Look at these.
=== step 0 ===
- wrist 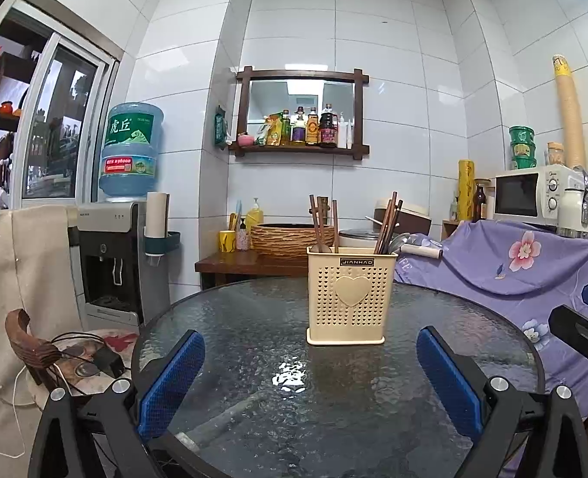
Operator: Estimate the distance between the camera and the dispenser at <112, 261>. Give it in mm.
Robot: 861 mm
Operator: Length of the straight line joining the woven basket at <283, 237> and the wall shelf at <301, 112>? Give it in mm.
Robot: 760 mm
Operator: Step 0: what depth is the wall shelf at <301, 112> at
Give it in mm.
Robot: 1356 mm
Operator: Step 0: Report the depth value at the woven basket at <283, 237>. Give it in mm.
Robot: 1063 mm
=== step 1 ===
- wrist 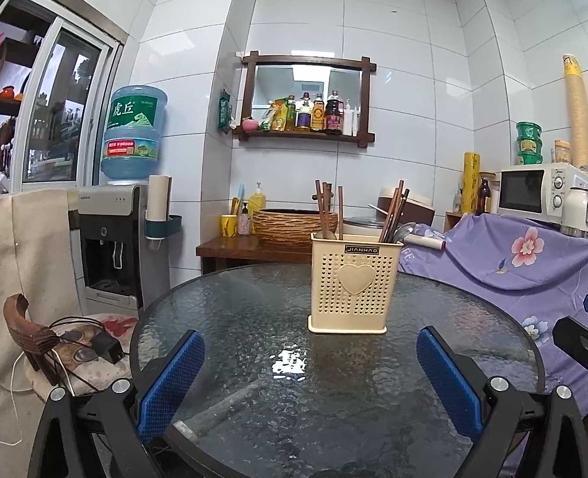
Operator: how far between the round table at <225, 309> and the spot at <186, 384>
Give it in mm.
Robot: 423 mm
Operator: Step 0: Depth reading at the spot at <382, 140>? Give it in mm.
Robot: 1423 mm
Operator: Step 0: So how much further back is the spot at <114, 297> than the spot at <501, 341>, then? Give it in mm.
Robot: 519 mm
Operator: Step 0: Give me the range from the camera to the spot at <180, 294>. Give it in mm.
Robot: 1140 mm
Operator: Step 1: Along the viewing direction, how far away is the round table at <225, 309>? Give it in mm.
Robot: 495 mm
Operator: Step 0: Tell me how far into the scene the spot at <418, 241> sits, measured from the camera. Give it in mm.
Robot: 1049 mm
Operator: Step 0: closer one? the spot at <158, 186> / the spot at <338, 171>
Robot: the spot at <158, 186>
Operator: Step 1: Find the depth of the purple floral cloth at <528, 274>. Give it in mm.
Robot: 639 mm
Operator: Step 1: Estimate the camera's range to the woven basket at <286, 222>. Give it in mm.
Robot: 1052 mm
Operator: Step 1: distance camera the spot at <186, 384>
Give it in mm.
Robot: 89 mm
